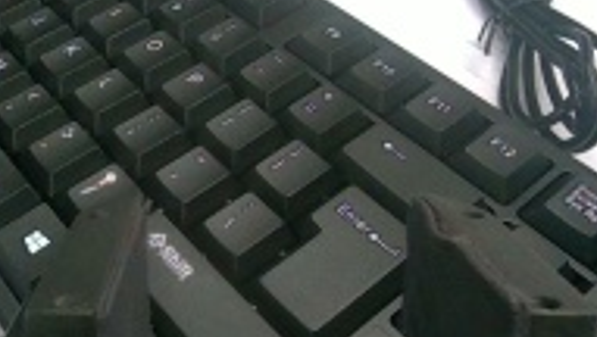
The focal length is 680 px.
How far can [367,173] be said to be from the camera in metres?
0.161

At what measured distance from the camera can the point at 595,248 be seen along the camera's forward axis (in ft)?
0.497

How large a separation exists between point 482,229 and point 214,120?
3.70 inches

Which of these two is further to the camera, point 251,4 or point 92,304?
point 251,4

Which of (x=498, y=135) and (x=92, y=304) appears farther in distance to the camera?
(x=498, y=135)

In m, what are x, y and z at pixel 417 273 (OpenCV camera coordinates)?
(0.016, 0.015, 0.097)

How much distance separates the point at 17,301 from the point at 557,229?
0.118 metres

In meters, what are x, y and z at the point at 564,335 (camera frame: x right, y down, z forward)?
(0.027, 0.017, 0.072)

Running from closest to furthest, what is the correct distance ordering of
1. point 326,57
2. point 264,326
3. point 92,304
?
point 92,304 < point 264,326 < point 326,57

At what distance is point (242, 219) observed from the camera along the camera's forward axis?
0.151 metres

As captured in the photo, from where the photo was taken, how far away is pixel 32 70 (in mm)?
188

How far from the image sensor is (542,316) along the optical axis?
7.1 cm

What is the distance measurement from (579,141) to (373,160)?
0.194ft

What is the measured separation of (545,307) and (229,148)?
102 mm

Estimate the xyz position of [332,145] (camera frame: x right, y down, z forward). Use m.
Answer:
(0.008, -0.006, 0.170)

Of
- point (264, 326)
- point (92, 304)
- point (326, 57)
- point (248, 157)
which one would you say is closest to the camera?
point (92, 304)

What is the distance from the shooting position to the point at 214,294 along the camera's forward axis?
13.9 cm

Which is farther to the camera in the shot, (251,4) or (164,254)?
(251,4)

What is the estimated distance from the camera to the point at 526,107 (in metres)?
0.207

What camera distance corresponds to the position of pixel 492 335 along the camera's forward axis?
7.6 cm

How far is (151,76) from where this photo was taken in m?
0.182

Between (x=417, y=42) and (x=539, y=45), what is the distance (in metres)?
0.038
